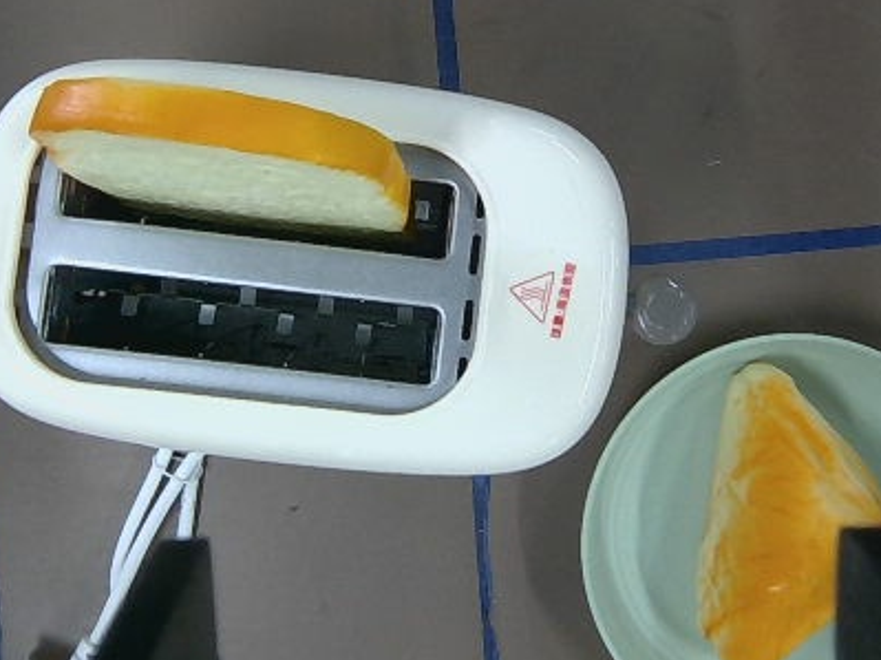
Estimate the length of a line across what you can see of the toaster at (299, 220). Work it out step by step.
Real span: about 12.8 cm
Edges: (271, 459), (317, 75)
Span in the image = sqrt((317 - 271)^2 + (459 - 75)^2) = 387 px
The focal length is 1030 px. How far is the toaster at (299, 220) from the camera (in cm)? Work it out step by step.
Depth = focal length * real span / span in the image = 1030 * 12.8 / 387 = 34.1 cm
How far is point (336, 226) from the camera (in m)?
0.351
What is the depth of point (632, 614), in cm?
49.6
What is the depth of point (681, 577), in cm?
50.3
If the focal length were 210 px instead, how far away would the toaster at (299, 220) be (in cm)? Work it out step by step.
Depth = focal length * real span / span in the image = 210 * 12.8 / 387 = 6.9 cm
